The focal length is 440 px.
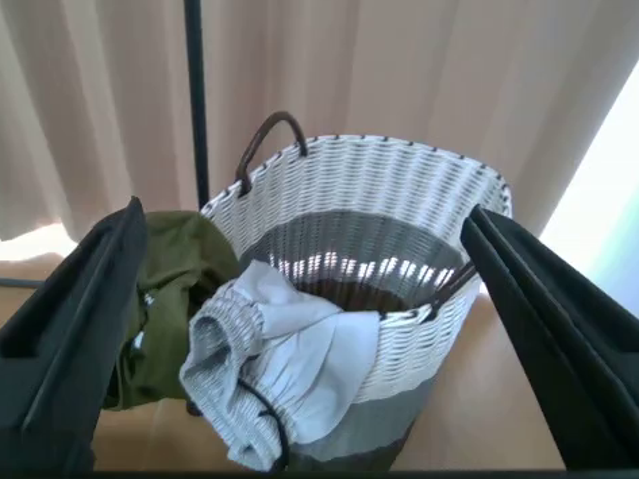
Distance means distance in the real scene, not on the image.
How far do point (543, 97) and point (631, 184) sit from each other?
0.230 metres

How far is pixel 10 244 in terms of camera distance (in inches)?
40.34

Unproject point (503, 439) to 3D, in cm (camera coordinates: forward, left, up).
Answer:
(85.2, -33.9, -37.2)

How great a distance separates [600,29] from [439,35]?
27.0 cm

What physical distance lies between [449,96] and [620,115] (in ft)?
1.014

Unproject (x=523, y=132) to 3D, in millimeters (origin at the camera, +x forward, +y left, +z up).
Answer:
(970, -426, 224)

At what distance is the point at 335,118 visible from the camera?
97.6 centimetres

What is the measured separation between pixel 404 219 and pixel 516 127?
0.379 meters

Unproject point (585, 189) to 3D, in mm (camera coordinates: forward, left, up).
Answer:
(946, -536, 101)

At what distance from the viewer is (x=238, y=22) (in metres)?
0.804

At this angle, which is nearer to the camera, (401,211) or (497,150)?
(401,211)

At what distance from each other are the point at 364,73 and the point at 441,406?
0.692 m

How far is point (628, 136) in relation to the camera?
84.5 cm

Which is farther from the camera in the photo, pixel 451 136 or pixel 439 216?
pixel 451 136

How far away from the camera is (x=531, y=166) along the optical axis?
1011 mm

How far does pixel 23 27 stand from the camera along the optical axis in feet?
2.472

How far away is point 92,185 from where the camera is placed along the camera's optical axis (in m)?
0.993

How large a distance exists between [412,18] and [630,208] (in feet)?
1.721

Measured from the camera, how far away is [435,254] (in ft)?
2.542

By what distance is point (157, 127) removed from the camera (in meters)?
0.921
